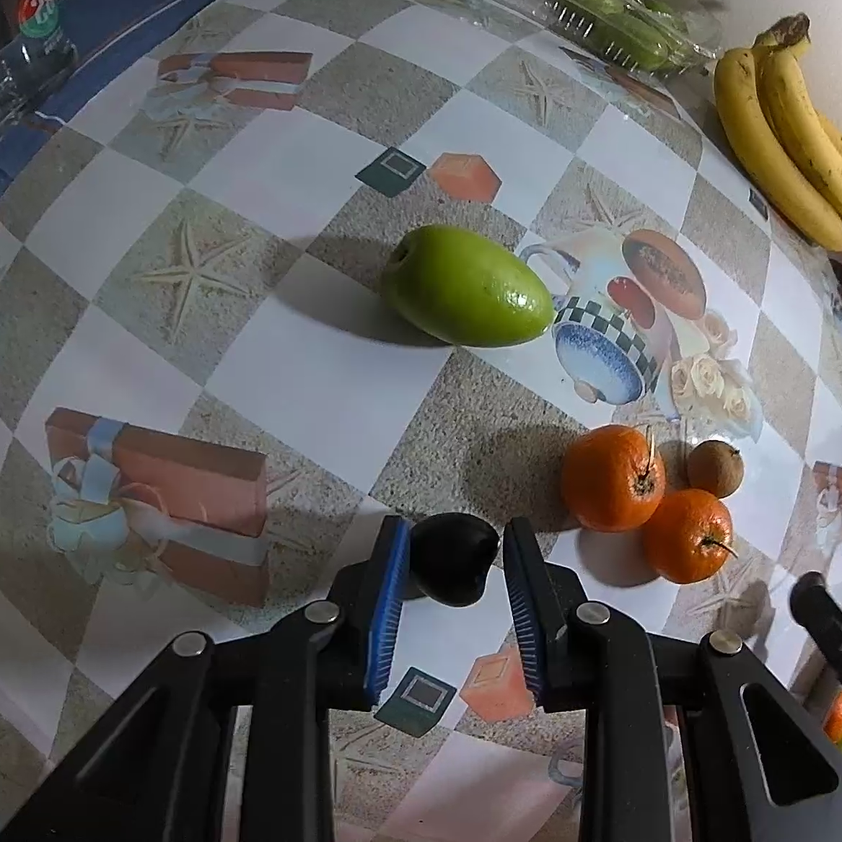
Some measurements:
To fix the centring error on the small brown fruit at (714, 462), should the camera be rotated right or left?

right

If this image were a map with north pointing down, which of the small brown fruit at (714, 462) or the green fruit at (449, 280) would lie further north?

the small brown fruit

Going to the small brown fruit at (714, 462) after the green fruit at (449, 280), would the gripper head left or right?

right

